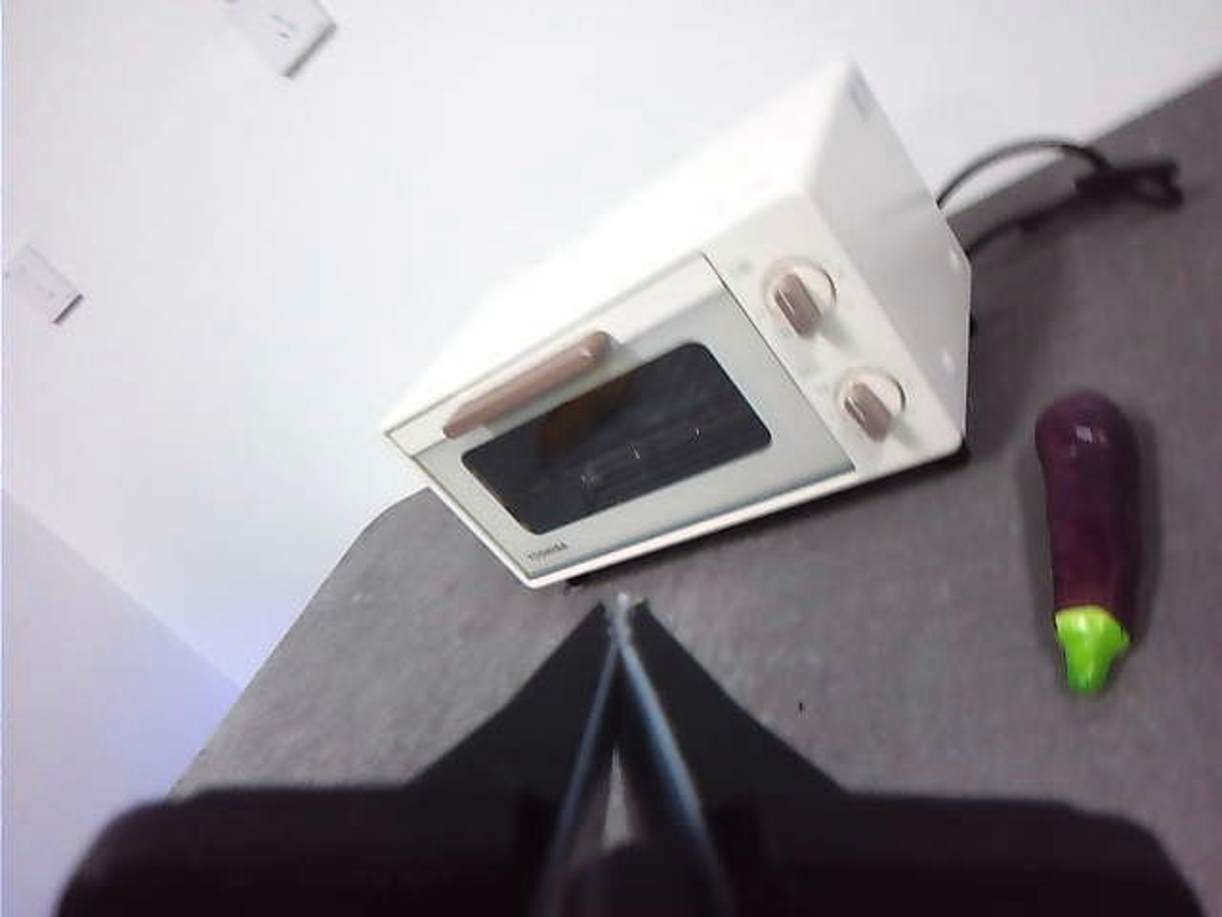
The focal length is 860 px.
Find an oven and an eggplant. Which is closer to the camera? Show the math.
Oven: at (707, 365), depth: about 49.7 cm
Eggplant: at (1089, 526), depth: about 37.8 cm
Depths: 37.8 < 49.7
Closer to the camera: eggplant
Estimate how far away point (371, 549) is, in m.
1.118
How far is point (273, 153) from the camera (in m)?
0.926
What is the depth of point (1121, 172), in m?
0.580
